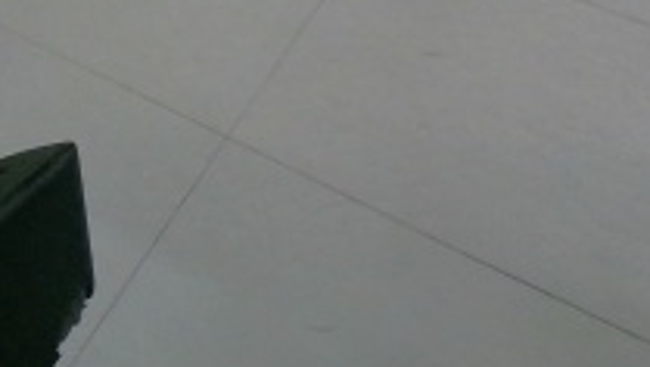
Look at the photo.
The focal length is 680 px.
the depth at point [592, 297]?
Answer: 17.3 cm
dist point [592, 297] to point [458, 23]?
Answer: 9.2 cm
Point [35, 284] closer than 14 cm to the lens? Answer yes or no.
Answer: Yes
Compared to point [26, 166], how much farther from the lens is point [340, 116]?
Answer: 11.7 cm
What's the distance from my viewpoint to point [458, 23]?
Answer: 21.0 cm
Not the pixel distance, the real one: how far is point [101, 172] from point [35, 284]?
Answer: 12.7 cm
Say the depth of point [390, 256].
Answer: 18.3 cm
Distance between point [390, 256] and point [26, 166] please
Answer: 11.5 cm
